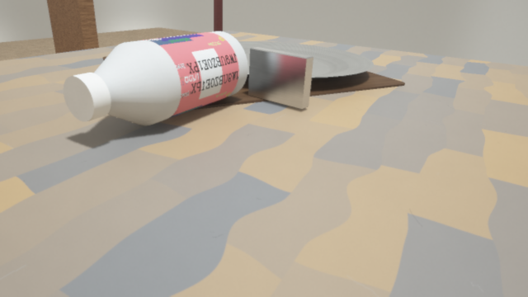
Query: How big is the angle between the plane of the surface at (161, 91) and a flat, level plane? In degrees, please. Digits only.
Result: 88
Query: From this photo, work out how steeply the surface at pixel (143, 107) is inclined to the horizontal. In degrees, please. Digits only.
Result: 69
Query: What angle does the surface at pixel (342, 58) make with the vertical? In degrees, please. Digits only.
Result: 78
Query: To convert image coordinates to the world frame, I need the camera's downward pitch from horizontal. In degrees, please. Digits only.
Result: 24
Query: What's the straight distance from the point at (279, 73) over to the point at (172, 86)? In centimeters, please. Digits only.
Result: 11.8
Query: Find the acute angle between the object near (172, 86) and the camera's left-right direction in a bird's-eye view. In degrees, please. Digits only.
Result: 60
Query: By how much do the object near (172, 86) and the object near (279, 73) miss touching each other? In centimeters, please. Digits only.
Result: 1.7
